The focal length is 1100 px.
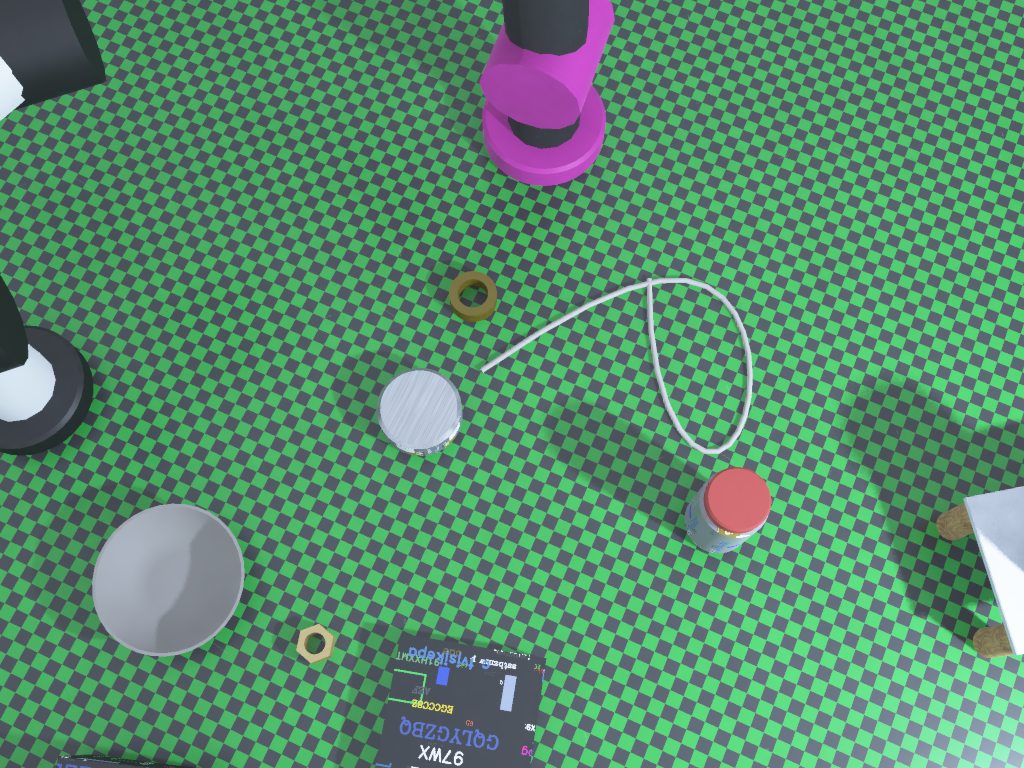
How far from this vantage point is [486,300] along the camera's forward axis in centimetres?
115.1

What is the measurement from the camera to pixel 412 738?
1.013m

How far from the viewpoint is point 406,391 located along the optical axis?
1.104 meters

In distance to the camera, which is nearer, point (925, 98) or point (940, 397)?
point (940, 397)

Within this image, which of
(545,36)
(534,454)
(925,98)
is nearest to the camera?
(545,36)

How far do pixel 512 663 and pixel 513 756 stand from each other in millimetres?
83

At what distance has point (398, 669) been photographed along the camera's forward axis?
1031mm

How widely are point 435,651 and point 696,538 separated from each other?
273mm

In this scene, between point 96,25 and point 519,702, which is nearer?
point 519,702

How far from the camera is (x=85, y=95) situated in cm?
124.5

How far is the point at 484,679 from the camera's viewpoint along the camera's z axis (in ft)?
3.375

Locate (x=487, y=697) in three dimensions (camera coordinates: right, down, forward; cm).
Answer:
(-2.3, 29.1, 102.4)

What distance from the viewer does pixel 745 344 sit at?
1151 mm

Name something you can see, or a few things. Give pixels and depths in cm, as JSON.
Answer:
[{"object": "can", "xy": [419, 411], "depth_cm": 109.8}]

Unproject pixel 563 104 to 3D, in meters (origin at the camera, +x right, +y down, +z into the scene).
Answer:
(0.049, -0.268, 1.058)

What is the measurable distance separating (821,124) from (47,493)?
0.917 metres

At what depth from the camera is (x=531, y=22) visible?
0.982 meters

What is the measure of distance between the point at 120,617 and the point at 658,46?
84.4cm
